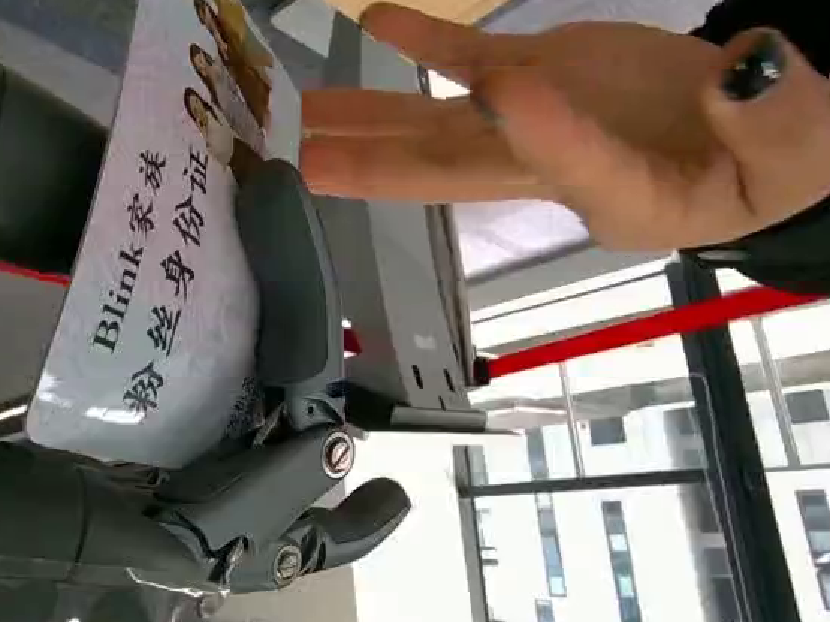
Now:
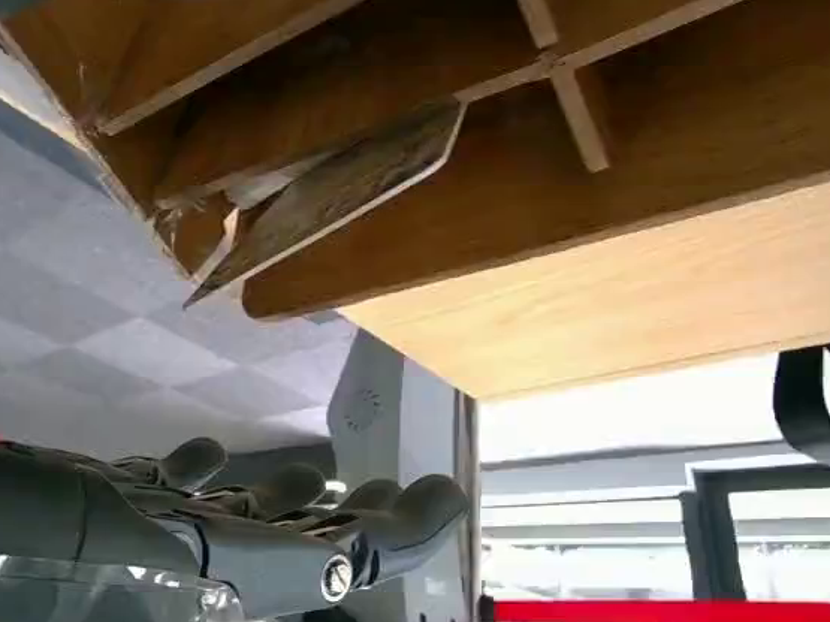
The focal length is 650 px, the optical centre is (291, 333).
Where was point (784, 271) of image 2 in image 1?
out of view
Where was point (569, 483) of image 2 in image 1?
[559, 281]
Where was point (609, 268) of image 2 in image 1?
out of view
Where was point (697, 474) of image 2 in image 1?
[682, 247]
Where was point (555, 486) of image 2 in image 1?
[546, 286]
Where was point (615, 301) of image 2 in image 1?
out of view
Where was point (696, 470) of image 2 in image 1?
[680, 242]
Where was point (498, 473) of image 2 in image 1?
[490, 285]
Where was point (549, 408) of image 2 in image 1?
[529, 203]
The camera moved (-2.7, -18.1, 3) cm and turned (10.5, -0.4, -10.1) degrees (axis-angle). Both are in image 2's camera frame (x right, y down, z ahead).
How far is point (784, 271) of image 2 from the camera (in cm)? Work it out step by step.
Match in image 1: out of view, so can't triangulate
Depth ≈ 36.9 cm
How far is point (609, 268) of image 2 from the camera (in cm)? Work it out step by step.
Match in image 1: out of view, so can't triangulate
Depth ≈ 38.6 cm
